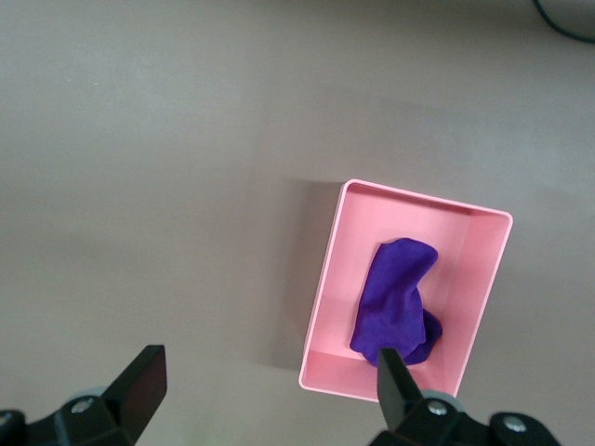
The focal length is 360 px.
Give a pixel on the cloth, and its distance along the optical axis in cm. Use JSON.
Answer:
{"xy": [396, 303], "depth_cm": 58.8}

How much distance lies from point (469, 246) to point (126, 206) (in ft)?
1.85

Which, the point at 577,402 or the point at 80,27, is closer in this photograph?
the point at 80,27

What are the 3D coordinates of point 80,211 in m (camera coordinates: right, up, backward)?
(-0.363, 0.022, -0.590)

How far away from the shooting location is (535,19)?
54.0cm

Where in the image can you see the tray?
(324, 307)

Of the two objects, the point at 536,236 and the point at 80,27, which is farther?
the point at 536,236

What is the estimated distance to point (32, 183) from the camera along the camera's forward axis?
0.58 meters

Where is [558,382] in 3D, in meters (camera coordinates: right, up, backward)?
(0.471, -0.288, -0.650)

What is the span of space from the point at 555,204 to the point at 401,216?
0.26 meters

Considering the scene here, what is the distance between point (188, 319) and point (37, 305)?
0.26 m

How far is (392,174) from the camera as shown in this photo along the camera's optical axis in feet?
1.91

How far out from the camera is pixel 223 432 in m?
0.67

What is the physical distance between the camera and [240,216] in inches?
23.35

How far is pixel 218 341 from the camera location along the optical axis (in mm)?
634

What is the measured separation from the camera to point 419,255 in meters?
0.59

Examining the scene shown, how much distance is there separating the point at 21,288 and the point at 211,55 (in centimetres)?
51.0

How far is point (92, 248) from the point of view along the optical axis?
0.60m

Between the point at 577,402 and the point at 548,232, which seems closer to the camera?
the point at 548,232
